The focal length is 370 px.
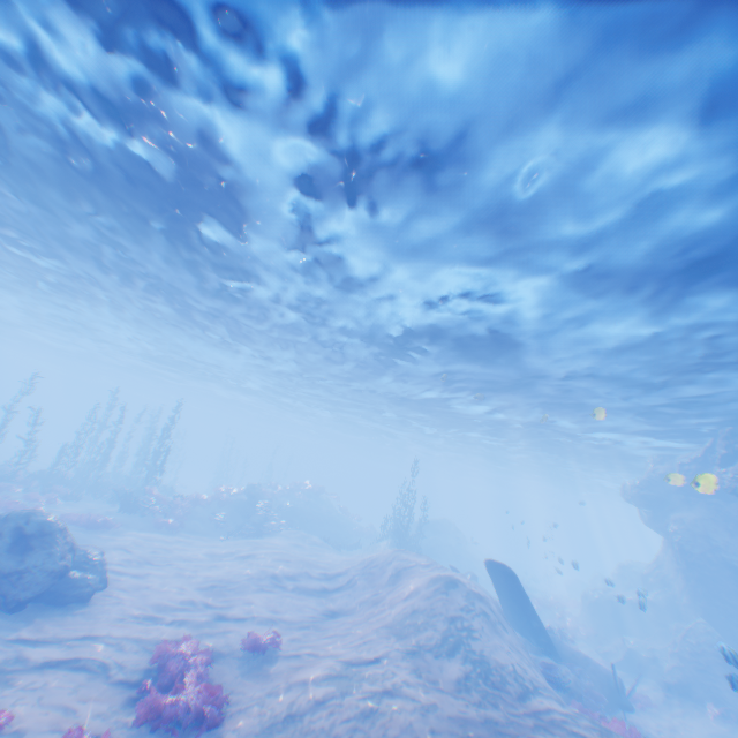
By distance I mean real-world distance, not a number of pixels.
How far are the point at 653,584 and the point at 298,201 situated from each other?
32093 mm

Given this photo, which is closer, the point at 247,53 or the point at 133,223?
the point at 247,53

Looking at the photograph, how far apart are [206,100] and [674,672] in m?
30.8

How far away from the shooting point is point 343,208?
10516 mm

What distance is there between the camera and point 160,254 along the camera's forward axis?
16000mm

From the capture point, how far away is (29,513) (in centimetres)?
1180

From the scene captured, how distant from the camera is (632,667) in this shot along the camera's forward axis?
2180 centimetres

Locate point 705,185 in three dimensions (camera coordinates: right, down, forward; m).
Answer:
(6.69, -3.66, 7.35)

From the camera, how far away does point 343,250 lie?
40.9 ft

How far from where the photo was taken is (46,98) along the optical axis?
30.9ft

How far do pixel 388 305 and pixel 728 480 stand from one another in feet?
59.9

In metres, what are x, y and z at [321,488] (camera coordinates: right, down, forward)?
(-5.20, 12.98, 40.12)

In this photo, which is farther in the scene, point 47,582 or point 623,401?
point 623,401

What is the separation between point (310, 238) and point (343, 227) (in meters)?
1.45

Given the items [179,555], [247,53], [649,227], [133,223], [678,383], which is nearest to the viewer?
[247,53]

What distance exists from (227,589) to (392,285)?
44.9 ft

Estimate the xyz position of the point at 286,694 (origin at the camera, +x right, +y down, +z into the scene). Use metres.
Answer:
(-1.87, 7.39, 8.37)

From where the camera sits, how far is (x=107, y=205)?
13.4 m

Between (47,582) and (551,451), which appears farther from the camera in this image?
(551,451)

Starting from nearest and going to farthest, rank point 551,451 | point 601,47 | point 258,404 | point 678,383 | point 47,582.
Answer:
point 601,47 < point 47,582 < point 678,383 < point 551,451 < point 258,404

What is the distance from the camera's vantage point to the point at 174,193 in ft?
38.6

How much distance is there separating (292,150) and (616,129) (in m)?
6.88

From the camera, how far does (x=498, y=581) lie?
17.2 meters
